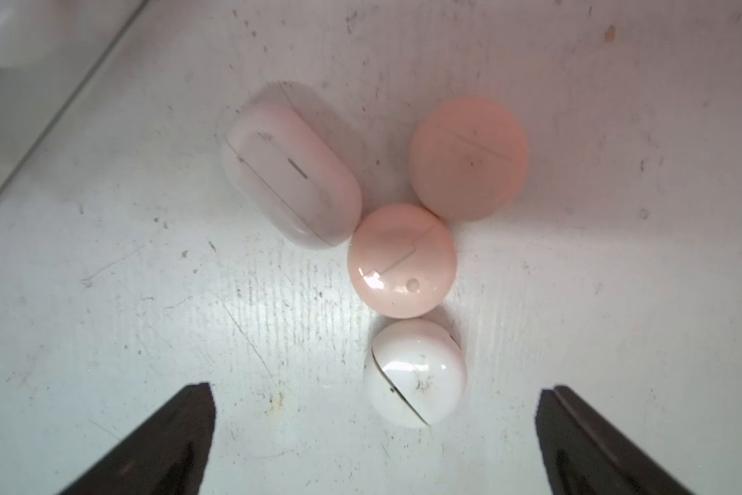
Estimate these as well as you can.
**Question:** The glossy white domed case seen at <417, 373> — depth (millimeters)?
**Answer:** Estimated at 155 mm.

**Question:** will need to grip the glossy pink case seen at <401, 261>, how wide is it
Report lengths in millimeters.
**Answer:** About 48 mm, judging by the image.

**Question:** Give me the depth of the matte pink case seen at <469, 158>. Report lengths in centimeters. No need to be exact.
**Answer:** 14 cm, roughly.

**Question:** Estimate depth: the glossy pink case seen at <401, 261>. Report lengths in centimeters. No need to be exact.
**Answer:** 15 cm, roughly.

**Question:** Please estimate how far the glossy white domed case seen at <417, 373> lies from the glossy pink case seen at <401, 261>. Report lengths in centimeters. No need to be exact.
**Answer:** Estimated: 5 cm.

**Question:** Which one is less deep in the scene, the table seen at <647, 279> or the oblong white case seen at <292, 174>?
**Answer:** The oblong white case, I think.

